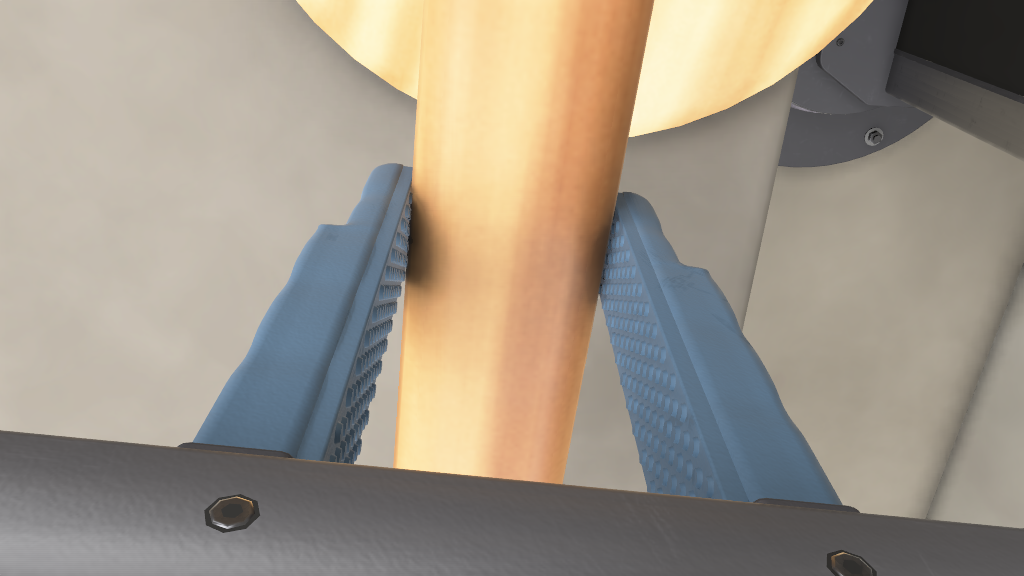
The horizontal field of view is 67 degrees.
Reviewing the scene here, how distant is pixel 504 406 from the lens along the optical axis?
0.662ft

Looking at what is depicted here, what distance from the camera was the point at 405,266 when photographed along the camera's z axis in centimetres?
19.5

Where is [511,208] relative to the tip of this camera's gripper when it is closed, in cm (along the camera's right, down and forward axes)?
(0.1, 0.0, -3.0)

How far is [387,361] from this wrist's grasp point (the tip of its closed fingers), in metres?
0.205

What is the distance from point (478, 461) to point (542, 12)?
11.6cm

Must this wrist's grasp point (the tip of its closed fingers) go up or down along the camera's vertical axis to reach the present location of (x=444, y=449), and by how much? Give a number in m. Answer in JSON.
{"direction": "down", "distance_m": 0.061}

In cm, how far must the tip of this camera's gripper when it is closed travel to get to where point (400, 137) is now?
15.2

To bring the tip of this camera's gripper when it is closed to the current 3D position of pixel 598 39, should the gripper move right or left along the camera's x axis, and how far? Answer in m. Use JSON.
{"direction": "right", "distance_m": 0.019}

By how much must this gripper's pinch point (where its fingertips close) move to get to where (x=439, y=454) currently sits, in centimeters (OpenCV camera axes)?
(-1.8, 6.3, 0.1)

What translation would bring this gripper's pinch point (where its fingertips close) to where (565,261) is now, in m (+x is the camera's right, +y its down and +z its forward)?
(0.014, 0.012, -0.024)

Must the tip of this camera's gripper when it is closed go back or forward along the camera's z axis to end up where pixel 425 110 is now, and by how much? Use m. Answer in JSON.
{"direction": "back", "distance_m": 0.035}

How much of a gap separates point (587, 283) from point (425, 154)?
0.050 metres

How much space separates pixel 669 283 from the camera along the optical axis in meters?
0.153

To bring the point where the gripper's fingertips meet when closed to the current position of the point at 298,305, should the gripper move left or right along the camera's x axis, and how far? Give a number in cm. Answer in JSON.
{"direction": "left", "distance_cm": 3.4}

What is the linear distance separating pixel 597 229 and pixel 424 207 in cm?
4.1

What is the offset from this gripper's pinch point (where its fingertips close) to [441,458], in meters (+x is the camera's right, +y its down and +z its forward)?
(-0.018, 0.064, 0.002)

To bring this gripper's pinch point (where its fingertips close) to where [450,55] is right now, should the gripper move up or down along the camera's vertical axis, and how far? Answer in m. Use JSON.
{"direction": "up", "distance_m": 0.031}

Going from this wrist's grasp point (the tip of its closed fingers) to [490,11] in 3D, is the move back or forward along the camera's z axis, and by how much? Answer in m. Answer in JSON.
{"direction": "back", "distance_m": 0.049}

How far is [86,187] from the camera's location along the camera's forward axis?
1.155ft

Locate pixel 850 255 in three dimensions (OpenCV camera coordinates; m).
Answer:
(0.535, -0.051, 1.225)
